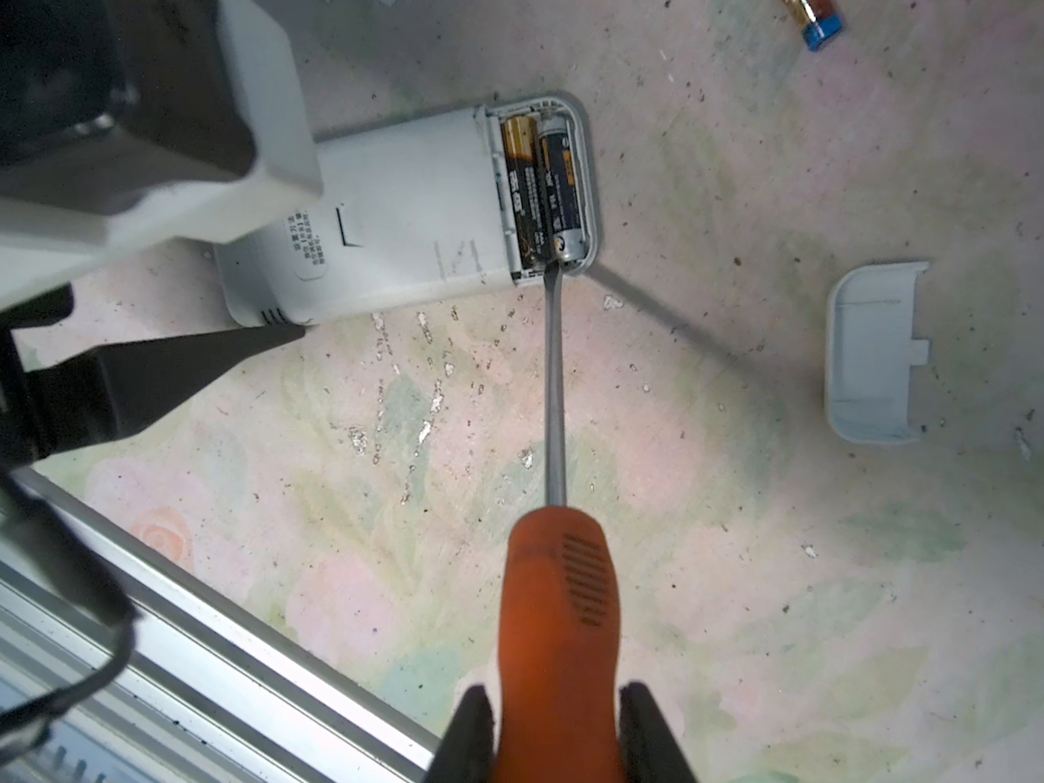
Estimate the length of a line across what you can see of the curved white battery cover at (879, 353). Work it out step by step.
Real span ≈ 3.4 cm
Edge pixels: (827, 353), (928, 353)
Span in the image = 928 − 827 = 101 px
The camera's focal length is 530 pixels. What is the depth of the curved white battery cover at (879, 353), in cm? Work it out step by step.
Depth = focal length × real span / span in the image = 530 × 3.4 / 101 = 17.8 cm
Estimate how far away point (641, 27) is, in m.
0.176
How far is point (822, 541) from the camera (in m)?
0.198
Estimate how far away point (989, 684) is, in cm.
20.2
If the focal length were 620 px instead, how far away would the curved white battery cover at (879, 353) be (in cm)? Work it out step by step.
Depth = focal length × real span / span in the image = 620 × 3.4 / 101 = 20.9 cm
